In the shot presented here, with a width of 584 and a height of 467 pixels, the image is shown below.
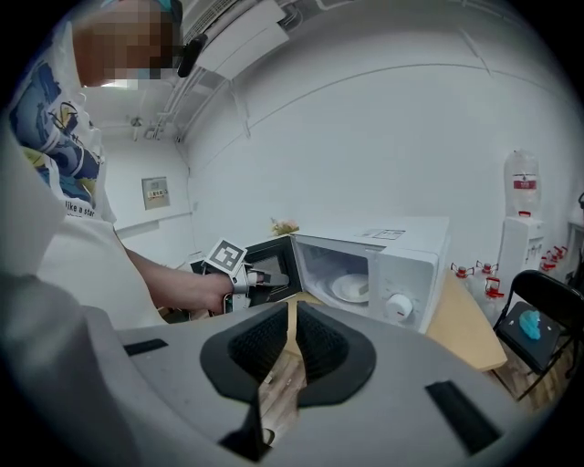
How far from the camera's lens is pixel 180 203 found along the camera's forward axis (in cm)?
214.0

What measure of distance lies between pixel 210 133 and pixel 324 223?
2.189 m

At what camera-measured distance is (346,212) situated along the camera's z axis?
40.39 inches

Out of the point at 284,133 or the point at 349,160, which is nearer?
the point at 349,160

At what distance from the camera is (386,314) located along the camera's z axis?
17.8 centimetres

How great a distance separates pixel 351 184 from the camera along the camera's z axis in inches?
37.96

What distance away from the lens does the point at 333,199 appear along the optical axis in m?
1.053

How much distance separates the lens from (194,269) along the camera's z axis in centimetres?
36.6

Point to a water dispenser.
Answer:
(520, 219)

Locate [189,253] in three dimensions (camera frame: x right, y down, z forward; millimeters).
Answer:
(-1961, 400, 2259)

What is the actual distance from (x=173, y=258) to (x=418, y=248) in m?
3.029

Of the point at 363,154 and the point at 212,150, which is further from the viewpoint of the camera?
the point at 212,150

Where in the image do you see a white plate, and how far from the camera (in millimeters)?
[351, 286], 394 millimeters

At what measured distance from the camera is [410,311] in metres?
0.147

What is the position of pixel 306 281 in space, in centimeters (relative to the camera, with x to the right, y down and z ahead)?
(5.2, 19.0, 51.3)

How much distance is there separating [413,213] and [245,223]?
64.23 inches

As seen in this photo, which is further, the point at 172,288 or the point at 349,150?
the point at 349,150

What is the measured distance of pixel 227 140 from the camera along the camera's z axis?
152.6 centimetres

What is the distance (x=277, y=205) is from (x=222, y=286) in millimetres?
1143
